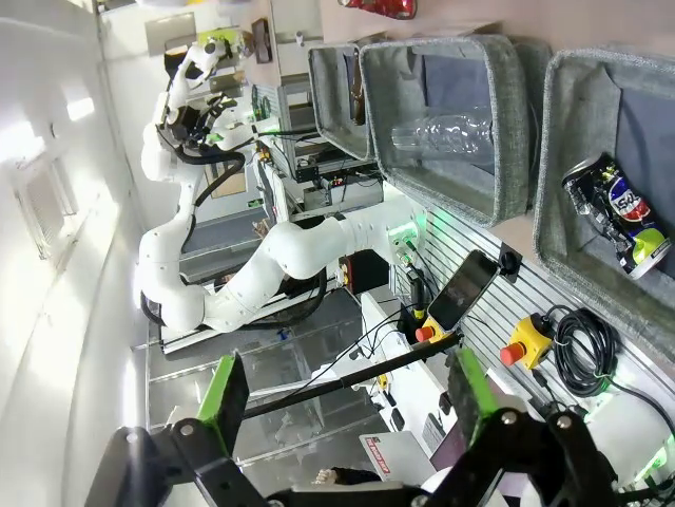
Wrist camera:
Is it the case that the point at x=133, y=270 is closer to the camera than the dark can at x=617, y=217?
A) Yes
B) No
B
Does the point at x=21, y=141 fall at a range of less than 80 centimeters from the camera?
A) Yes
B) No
B
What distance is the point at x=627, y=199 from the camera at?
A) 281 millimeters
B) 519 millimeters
A
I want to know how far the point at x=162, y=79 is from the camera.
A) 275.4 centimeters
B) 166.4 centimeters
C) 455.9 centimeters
C
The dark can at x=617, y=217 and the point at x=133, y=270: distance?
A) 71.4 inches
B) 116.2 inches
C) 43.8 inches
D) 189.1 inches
D
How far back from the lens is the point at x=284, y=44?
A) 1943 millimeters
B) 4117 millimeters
A
